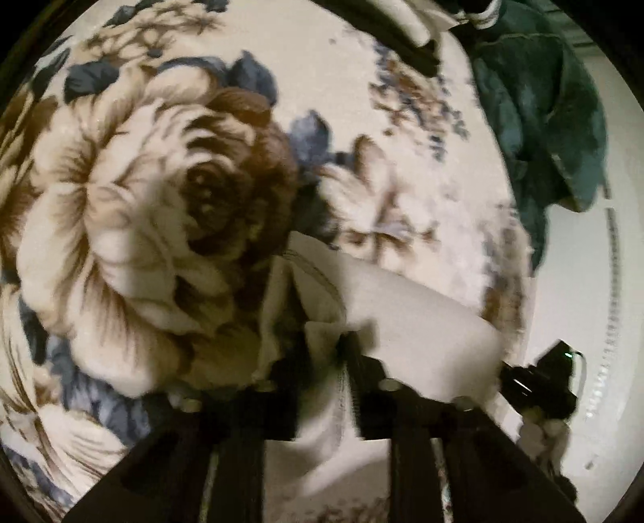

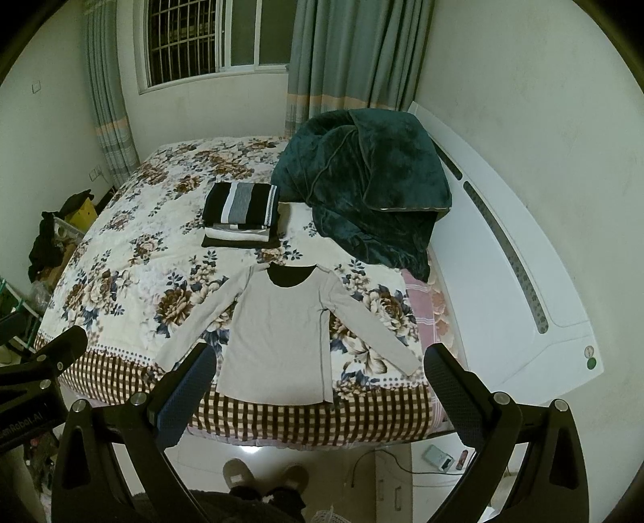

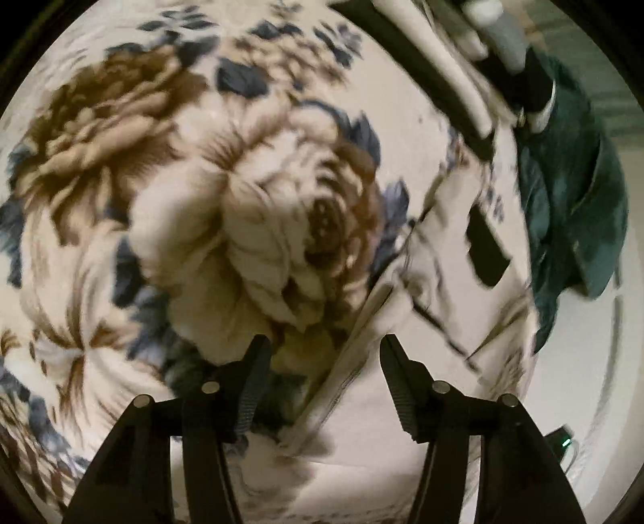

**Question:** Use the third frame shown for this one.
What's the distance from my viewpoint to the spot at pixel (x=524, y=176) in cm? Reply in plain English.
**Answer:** Maybe 37.5 centimeters.

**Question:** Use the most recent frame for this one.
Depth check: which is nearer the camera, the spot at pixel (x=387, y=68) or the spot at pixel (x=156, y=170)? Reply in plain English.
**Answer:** The spot at pixel (x=156, y=170) is nearer.

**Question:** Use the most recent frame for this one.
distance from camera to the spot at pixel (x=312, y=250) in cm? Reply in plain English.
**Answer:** About 17.4 centimeters from the camera.

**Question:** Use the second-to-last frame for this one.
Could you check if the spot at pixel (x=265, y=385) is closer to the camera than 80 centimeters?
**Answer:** Yes.

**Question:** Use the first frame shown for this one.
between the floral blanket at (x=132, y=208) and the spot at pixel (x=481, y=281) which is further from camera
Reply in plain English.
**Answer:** The spot at pixel (x=481, y=281) lies farther out.

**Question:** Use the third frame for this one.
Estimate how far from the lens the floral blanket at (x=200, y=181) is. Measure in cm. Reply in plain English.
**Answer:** Depth: 13.6 centimeters.

